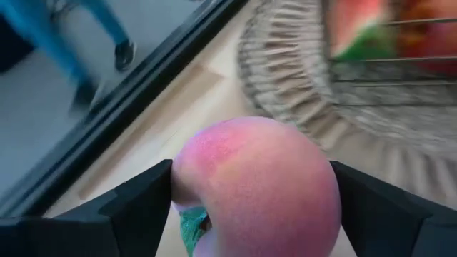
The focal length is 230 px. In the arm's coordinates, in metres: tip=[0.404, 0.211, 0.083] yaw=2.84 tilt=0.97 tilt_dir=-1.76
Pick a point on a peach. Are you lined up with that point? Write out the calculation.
Peach: at (257, 186)
Where the gripper would land if lowered vertically: (251, 171)
Error right in the image ≈ 0.003 m
Error up in the image ≈ -0.018 m
Image right, in the arm's axes = (cos(yaw), sin(yaw)) = (cos(2.84), sin(2.84)) = (-0.955, 0.297)
Image up, in the arm's axes = (-sin(yaw), cos(yaw)) = (-0.297, -0.955)
Move = error right * image right + error up * image up = 0.003 * (-0.955, 0.297) + (-0.018) * (-0.297, -0.955) = (0.002, 0.018) m
Goal = tip + move = (0.404, 0.211) + (0.002, 0.018) = (0.406, 0.229) m
Length of the move = sqrt(0.002^2 + 0.018^2) = 0.018 m
Lined up (within 0.02 m)? 0.018 < 0.02, so yes
